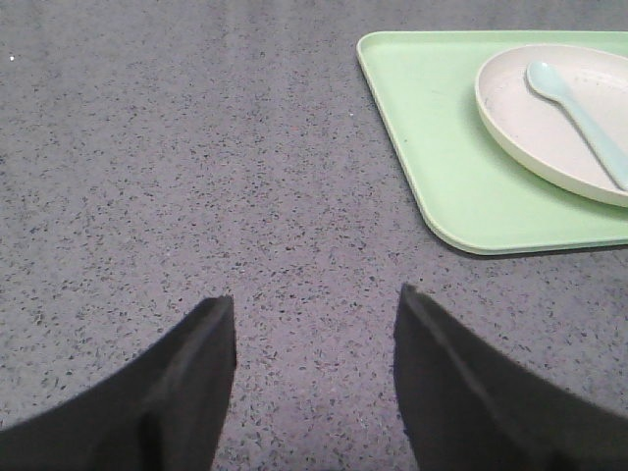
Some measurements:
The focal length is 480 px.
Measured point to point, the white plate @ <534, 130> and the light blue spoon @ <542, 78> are sixty-eight millimetres apart.
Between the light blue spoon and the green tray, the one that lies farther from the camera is the light blue spoon.
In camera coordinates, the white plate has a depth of three hundred eighty-six millimetres.
